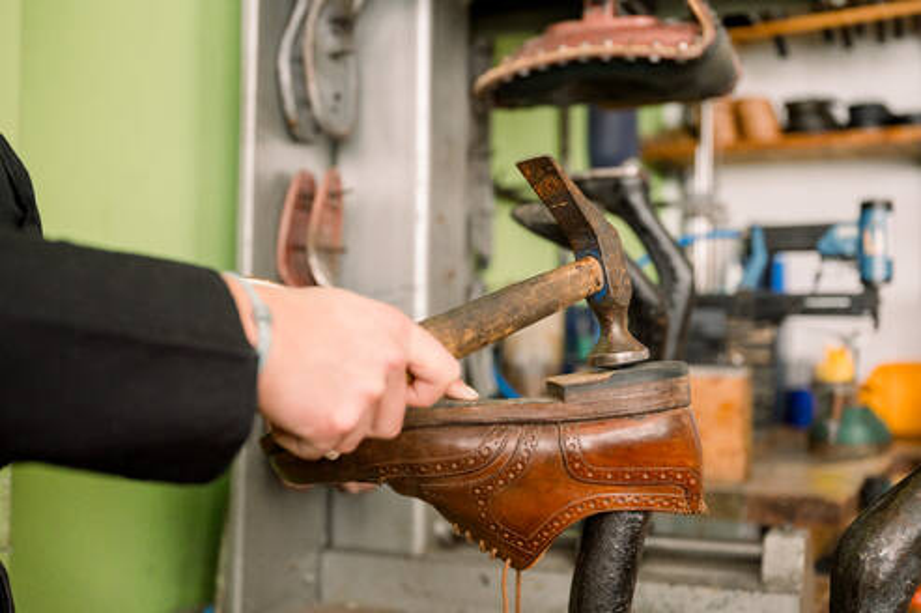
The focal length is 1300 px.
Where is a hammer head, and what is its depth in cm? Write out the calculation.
Position in the image: (591, 245)
Edge pixels: (546, 156), (634, 361)
Apparent size = √((634 - 546)² + (361 - 156)²) = 223 px
True size ≈ 12.5 cm
Distance from the camera = focal length · true size / apparent size = 1300 · 12.5 / 223 = 72.9 cm
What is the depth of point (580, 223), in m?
0.727
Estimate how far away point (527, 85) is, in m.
1.059
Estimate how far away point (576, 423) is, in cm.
69.1
